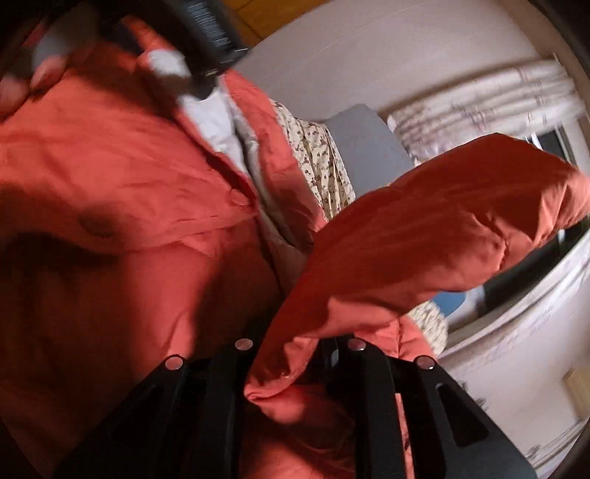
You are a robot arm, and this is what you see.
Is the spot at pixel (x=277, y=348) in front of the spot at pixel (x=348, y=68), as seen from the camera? yes
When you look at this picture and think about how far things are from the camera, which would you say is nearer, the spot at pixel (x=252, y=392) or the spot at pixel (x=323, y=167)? the spot at pixel (x=252, y=392)
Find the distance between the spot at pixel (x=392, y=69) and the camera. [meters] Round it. 0.93 meters
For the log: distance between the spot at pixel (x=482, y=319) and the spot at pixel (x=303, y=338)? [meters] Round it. 1.58 meters
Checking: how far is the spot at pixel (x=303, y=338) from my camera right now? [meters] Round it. 0.07 meters
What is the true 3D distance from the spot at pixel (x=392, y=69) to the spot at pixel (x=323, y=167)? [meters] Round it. 0.87 meters
